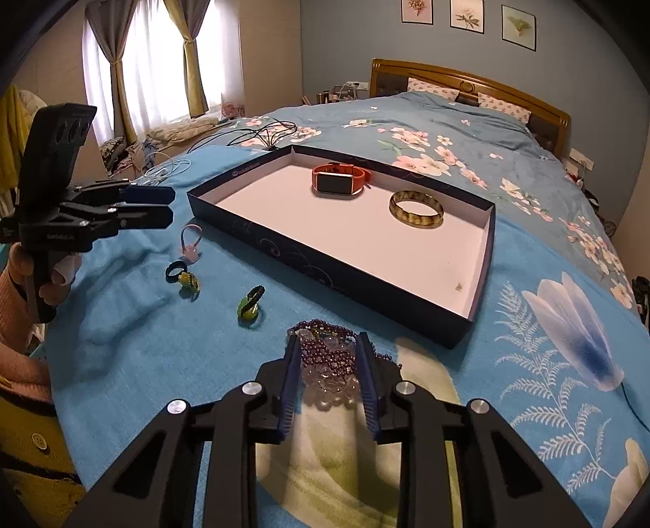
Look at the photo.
> Can you estimate how far pixel column 136, row 282 is from the tray at column 333, row 268 (cm)? Reply in plain English.
The actual distance between the tray at column 333, row 268 and pixel column 136, row 282 is close to 18.8 cm.
> closer to camera: the beads at column 325, row 358 or pixel column 458, row 133? Reply in plain English.
Of the beads at column 325, row 358 and pixel column 458, row 133, the lower depth value goes to the beads at column 325, row 358.
> Depth reading at the tray at column 333, row 268 (cm)? Reply in plain English.
From where the picture was taken, the tray at column 333, row 268 is about 16.5 cm away.
> Let me know whether pixel column 456, row 126 is farther from the camera than 200 cm.
no
> Range to pixel column 136, row 282 (cm)? Reply in plain English.
In this image, the depth of pixel column 136, row 282 is roughly 18.8 cm.
> Estimate depth: pixel column 160, row 219. In cm, please. Reply in plain English.
Relative to the camera, pixel column 160, row 219 sits at a depth of 15.2 cm.
> distance from the beads at column 325, row 358 to pixel column 483, row 385 (cm)? Reply in plain English.
The 3D distance between the beads at column 325, row 358 and pixel column 483, row 385 comes to 10.3 cm.
> What's the camera depth reading for pixel column 483, row 385 (cm)? Reply in plain English.
In camera coordinates, pixel column 483, row 385 has a depth of 12.5 cm.
